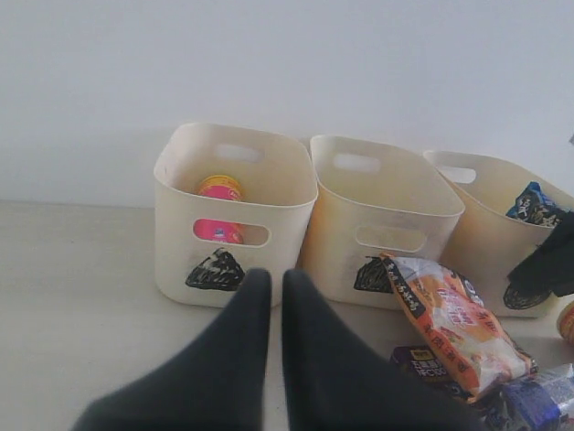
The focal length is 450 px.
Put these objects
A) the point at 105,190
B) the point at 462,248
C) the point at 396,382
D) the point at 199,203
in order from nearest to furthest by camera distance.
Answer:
the point at 396,382
the point at 199,203
the point at 462,248
the point at 105,190

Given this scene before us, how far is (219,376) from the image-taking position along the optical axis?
0.066m

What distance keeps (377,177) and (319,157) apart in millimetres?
103

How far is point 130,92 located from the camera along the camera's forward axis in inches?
23.18

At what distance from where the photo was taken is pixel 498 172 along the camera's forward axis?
2.394ft

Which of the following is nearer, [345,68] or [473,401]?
[473,401]

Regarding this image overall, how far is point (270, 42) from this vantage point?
22.95 inches

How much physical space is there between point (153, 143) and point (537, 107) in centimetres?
58.5

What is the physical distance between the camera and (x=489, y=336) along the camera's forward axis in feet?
1.306

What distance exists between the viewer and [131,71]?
0.575 metres

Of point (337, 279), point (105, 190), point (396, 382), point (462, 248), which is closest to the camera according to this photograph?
point (396, 382)

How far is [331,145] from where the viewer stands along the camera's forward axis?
0.679 metres

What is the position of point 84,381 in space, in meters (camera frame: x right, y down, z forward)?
(-0.174, 0.142, 0.395)

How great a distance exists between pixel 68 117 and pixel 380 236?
0.431m

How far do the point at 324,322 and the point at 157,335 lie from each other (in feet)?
1.335

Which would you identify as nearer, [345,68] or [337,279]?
[337,279]

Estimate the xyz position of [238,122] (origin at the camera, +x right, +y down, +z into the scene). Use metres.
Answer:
(-0.070, -0.134, 0.638)

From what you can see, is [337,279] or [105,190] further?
[105,190]

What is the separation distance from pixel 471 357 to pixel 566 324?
0.839ft

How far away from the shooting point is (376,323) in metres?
0.532

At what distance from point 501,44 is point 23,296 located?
2.227 ft

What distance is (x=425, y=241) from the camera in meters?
0.505

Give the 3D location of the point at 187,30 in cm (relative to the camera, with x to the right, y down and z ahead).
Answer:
(-12.5, -23.3, 56.0)
